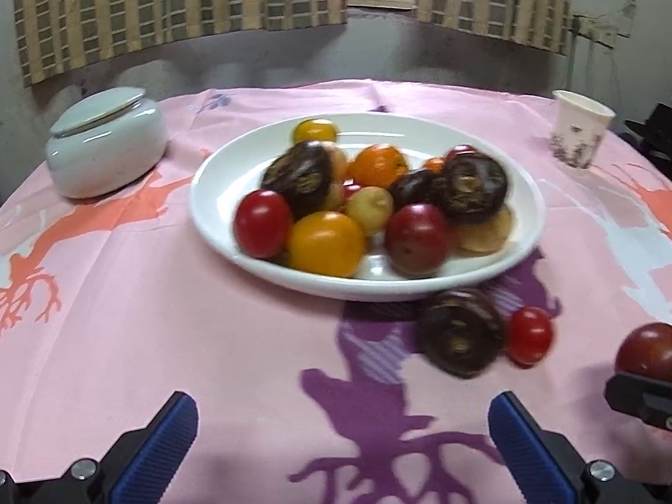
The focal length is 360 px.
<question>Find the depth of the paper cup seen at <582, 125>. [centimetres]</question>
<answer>About 29 cm</answer>
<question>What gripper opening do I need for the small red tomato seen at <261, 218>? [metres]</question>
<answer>About 0.03 m</answer>
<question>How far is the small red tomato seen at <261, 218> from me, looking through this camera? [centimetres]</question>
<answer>About 16 cm</answer>
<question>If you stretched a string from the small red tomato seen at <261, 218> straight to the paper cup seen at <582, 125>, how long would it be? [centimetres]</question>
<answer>About 34 cm</answer>
